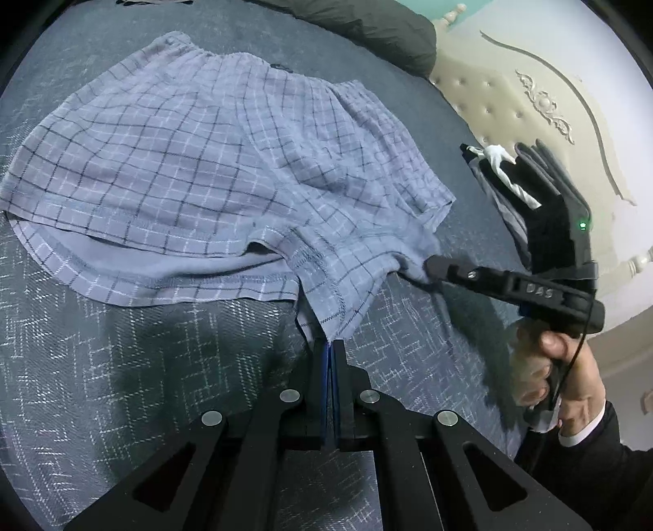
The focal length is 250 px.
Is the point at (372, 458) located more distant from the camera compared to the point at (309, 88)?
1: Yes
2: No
2: No
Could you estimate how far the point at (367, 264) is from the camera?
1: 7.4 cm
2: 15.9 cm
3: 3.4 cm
2: 15.9 cm
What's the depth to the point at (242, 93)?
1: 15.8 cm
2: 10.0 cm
1: 15.8 cm
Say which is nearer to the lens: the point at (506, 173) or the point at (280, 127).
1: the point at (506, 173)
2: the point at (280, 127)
2: the point at (280, 127)
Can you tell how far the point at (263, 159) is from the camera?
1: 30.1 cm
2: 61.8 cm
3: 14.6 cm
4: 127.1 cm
3: 14.6 cm
